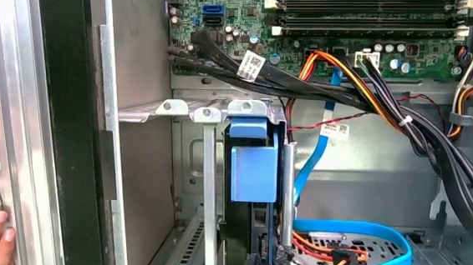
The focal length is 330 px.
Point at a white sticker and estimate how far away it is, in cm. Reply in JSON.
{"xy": [251, 66], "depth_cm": 21.3}
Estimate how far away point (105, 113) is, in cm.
14.2
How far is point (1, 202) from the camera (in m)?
0.346
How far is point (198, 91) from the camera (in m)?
0.299
